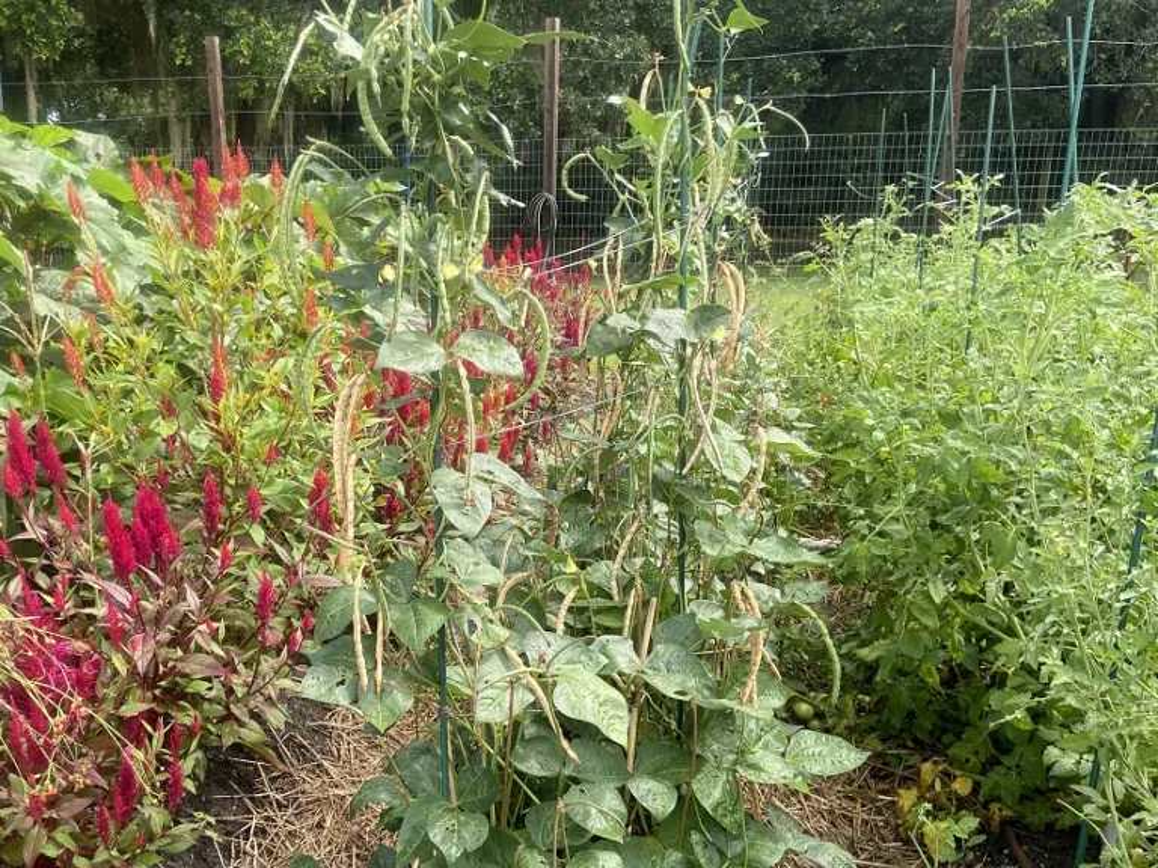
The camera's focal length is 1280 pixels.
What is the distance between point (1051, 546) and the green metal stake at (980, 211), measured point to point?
About 1.43 metres.
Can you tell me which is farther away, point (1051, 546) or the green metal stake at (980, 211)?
The green metal stake at (980, 211).
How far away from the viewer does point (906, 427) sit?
About 2.85 metres.
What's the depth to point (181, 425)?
About 2.78 metres.
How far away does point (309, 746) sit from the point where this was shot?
About 2.84 metres.
